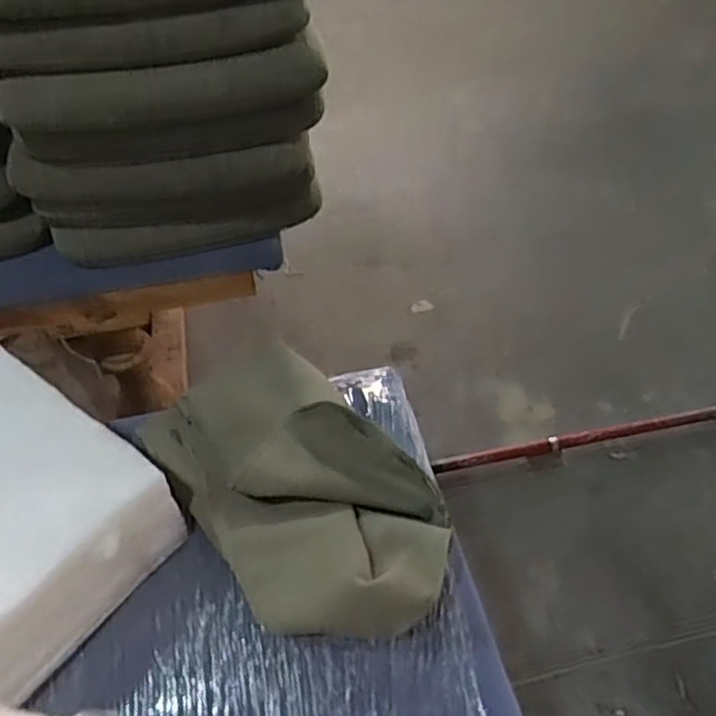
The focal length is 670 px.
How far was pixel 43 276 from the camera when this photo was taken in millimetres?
1112

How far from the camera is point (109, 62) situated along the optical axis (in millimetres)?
859

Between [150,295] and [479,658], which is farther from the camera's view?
[150,295]

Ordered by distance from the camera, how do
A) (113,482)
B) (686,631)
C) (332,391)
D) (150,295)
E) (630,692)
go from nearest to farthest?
(113,482) < (332,391) < (150,295) < (630,692) < (686,631)

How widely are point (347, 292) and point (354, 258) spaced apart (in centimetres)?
11.3

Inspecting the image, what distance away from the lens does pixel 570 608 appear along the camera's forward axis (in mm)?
1418

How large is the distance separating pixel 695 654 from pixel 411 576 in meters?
0.965

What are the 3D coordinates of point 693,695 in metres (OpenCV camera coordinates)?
(0.649, 0.653, 1.305)

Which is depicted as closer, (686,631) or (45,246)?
(45,246)

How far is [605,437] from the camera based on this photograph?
1.632 m

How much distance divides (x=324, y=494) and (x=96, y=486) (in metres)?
0.281

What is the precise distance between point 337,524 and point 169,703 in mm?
276

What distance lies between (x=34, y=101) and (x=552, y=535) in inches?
55.11

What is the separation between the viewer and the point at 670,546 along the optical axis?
1.549 m

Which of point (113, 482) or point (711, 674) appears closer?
point (113, 482)

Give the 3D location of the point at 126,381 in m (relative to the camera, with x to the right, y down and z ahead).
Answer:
(-0.483, 0.048, 1.408)

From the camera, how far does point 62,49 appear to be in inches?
32.85

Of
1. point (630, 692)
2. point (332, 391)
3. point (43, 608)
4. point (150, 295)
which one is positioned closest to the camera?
point (43, 608)

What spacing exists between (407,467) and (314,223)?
149.9 cm

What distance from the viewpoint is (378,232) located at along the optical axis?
218.4 centimetres

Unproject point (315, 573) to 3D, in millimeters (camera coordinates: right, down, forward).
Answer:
(-50, 254, 798)

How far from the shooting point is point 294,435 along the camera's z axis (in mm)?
915

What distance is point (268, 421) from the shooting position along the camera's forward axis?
99.3 centimetres
